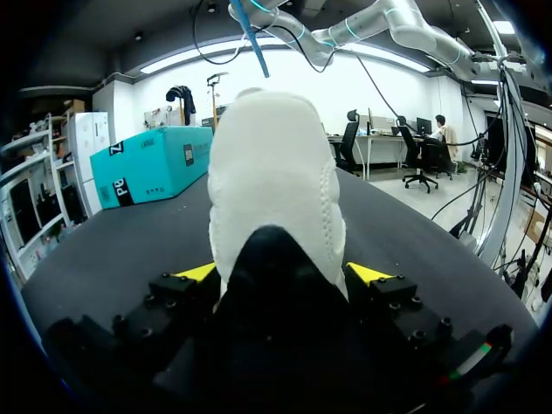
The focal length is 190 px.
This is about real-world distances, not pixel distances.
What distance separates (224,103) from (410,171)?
3.696 metres

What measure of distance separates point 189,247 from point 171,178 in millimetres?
232

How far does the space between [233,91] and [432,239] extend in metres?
3.329

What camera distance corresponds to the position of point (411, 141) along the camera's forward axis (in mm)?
1964

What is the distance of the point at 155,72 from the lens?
2302 mm

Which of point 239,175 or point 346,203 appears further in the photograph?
point 346,203

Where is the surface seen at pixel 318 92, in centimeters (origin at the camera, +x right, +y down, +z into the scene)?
(72.5, -198.9, 268.8)

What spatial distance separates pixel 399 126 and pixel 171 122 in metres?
3.825

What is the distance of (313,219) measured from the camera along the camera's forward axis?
0.064 meters

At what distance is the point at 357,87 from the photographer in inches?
103.66

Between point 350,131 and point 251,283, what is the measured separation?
94.31 inches

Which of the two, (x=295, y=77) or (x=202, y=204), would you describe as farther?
(x=295, y=77)

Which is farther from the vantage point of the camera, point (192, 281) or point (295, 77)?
point (295, 77)

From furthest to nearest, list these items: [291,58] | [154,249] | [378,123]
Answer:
1. [378,123]
2. [291,58]
3. [154,249]

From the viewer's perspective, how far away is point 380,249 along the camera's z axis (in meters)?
0.150

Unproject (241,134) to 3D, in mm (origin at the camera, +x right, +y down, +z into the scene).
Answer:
(-12, -25, 60)

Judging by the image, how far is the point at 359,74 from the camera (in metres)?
2.523

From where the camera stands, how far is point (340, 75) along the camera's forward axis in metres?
2.553

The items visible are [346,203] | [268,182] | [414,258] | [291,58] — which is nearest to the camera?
[268,182]

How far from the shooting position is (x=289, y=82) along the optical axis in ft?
8.600

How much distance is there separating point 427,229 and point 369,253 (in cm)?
9.6

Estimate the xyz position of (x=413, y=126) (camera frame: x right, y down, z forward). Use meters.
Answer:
(2.925, -1.707, 2.828)

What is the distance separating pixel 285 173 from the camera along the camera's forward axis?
0.060 m
